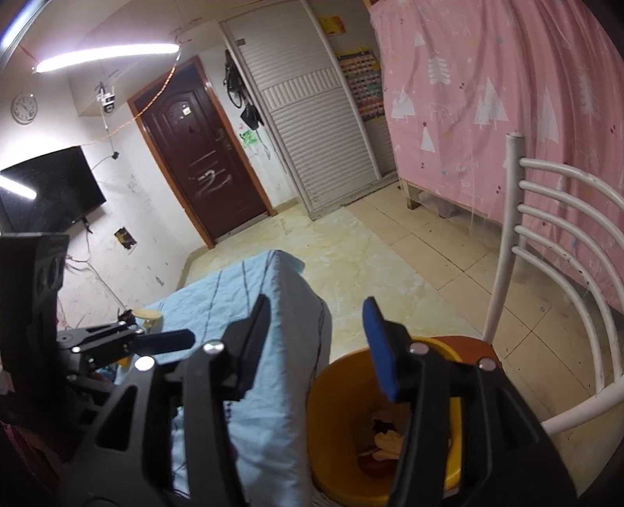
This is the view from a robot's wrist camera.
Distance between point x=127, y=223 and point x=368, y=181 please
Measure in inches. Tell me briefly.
Straight-line distance, point x=127, y=223 to point x=368, y=181: 88.9 in.
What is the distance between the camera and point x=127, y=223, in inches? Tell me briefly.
The distance from the camera to point x=127, y=223 is 64.3 in.
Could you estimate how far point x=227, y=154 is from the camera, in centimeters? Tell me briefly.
Point x=227, y=154 has a depth from the camera of 231.8 cm.
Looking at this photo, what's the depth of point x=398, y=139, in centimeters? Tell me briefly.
The distance from the camera to point x=398, y=139 is 140.3 cm.
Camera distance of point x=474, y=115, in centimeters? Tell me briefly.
The camera sees point x=474, y=115 at a depth of 81.5 cm.
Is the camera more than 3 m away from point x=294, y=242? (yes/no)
No
